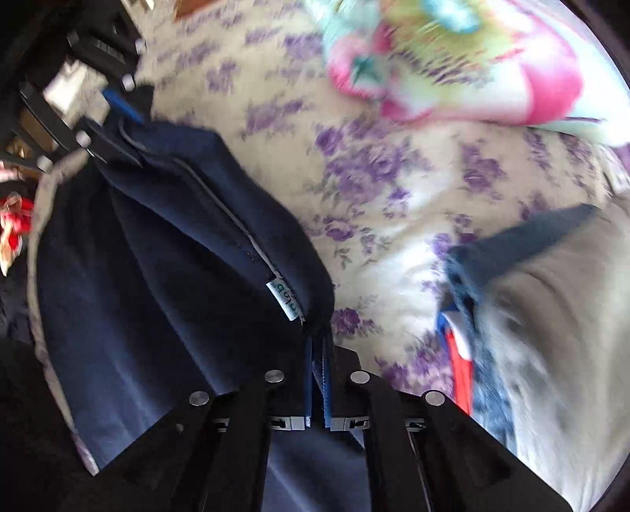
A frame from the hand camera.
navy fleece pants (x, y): (157, 256)
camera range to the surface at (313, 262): 12 cm
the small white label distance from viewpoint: 12 cm
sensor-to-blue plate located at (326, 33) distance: Not in the image
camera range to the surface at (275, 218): 12 cm
